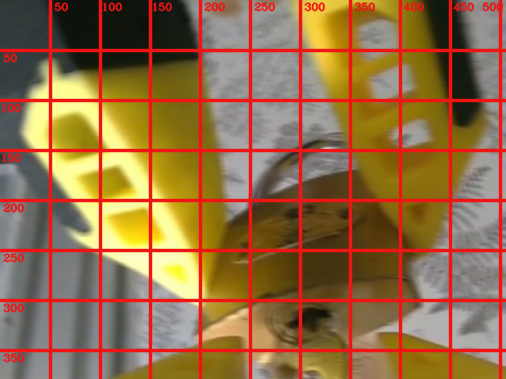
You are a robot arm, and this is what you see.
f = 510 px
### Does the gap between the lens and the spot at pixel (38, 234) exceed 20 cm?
Yes.

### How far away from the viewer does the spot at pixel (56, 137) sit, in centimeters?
The estimated depth of the spot at pixel (56, 137) from the camera is 10.3 cm.

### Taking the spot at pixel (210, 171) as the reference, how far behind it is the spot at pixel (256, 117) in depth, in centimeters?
Relative to the camera, the spot at pixel (256, 117) is deeper than the spot at pixel (210, 171) by 23.7 cm.

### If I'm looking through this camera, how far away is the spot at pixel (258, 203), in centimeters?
The spot at pixel (258, 203) has a depth from the camera of 12.7 cm.

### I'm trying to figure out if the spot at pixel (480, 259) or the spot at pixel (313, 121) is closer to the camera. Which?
Between the spot at pixel (480, 259) and the spot at pixel (313, 121), the one more in the foreground is the spot at pixel (480, 259).

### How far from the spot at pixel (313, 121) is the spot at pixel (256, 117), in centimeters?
The vector from the spot at pixel (256, 117) to the spot at pixel (313, 121) has a length of 4.1 cm.

